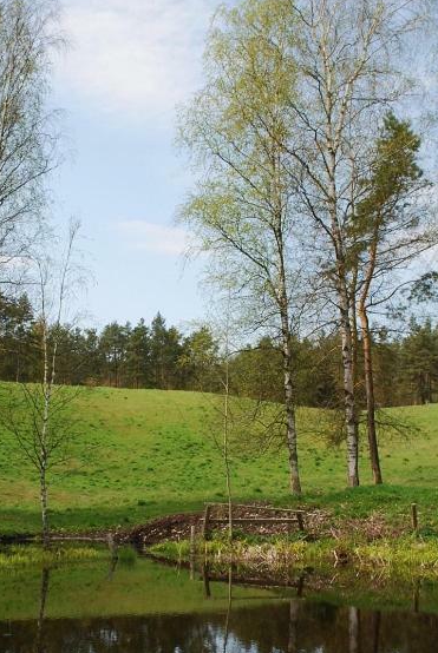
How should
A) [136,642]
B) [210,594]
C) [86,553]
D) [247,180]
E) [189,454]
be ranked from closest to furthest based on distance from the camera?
[136,642] → [210,594] → [86,553] → [247,180] → [189,454]

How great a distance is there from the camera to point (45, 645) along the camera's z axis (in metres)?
12.9

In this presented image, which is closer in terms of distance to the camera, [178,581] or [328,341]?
[178,581]

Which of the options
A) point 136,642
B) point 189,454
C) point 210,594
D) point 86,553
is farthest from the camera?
point 189,454

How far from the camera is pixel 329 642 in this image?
1312cm

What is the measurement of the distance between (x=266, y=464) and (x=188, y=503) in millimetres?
14524

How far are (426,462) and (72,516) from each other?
77.9 ft

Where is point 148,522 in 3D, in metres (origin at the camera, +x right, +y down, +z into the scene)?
(-2.70, 7.51, 28.76)

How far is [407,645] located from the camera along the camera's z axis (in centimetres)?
1295

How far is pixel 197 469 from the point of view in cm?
4411

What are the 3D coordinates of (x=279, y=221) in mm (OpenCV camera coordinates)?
(2149, -3776, 27640)

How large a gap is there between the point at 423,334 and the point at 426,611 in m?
65.2

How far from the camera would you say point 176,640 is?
13.6 metres

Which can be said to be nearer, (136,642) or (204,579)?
(136,642)

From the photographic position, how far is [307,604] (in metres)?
16.5

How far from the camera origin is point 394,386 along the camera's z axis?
7142 cm

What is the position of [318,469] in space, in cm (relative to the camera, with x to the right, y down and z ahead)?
(584, 847, 4492)

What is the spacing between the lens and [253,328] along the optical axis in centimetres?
2737

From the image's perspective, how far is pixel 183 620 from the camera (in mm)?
15111

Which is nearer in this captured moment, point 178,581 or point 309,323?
point 178,581

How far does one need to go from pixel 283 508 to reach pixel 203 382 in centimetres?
588

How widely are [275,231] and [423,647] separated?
682 inches

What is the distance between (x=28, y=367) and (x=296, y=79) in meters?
49.0
